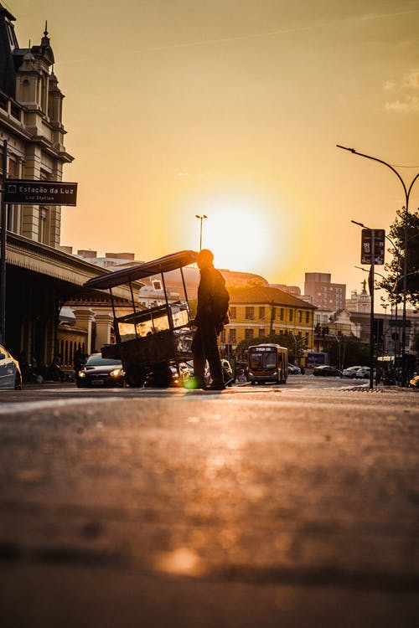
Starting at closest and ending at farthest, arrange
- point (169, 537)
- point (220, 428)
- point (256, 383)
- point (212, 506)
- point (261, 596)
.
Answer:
point (261, 596), point (169, 537), point (212, 506), point (220, 428), point (256, 383)

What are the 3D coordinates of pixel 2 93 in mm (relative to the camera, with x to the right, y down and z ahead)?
(-9887, -10526, 43000)

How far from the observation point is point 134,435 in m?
2.42

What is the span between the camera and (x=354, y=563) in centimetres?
99

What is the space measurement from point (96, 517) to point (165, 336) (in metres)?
21.7

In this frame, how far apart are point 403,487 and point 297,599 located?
0.76m

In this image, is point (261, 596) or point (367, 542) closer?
point (261, 596)

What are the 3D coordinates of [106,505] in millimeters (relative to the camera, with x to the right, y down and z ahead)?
(-148, 277, 1304)

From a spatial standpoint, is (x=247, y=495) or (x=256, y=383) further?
(x=256, y=383)

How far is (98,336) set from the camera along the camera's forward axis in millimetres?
58406

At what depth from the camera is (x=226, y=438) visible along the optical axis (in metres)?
2.51

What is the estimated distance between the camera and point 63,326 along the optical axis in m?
51.0

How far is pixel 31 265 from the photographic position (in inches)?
1401

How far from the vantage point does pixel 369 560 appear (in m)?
1.01

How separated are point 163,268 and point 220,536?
22047 millimetres

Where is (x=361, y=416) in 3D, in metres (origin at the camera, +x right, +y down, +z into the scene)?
(0.59, 0.40, 3.48)

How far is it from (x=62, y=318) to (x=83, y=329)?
4.50 metres

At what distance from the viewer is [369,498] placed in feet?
4.71

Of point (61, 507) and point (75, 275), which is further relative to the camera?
point (75, 275)

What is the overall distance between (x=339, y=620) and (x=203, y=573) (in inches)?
6.8

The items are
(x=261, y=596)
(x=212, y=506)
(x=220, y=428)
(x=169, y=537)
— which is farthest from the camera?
(x=220, y=428)

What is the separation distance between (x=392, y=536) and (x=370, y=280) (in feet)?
150

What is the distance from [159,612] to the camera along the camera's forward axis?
0.83 metres
